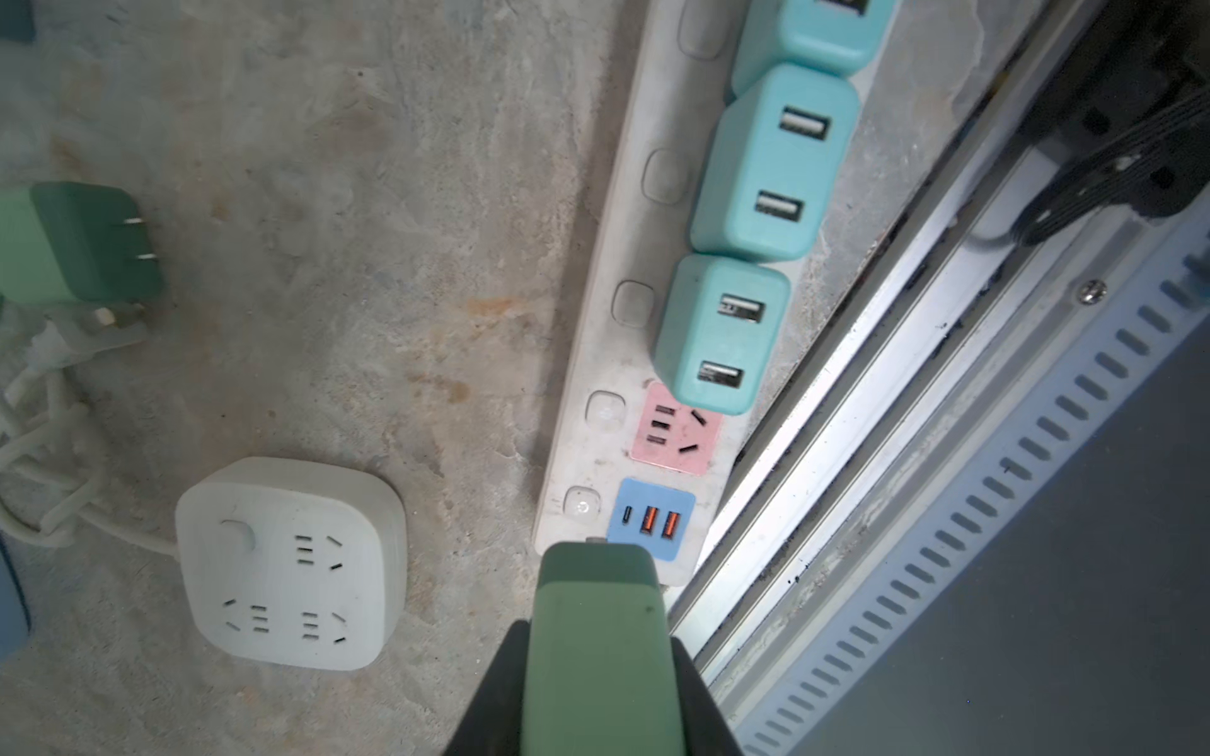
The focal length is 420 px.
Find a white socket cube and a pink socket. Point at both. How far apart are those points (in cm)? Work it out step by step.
White socket cube: at (292, 562), depth ≈ 19.9 cm
Pink socket: at (678, 429), depth ≈ 17.7 cm
Offset in the image plane ≈ 18.7 cm
Depth offset = 19.9 − 17.7 = 2.2 cm
Straight-line distance = √(offset in the image plane² + depth offset²) = √(18.7² + 2.2²) = 18.8 cm
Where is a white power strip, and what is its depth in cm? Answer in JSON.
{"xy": [629, 216], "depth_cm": 15.3}
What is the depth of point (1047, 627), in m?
0.231
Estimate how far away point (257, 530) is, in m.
0.195
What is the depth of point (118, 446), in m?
0.217
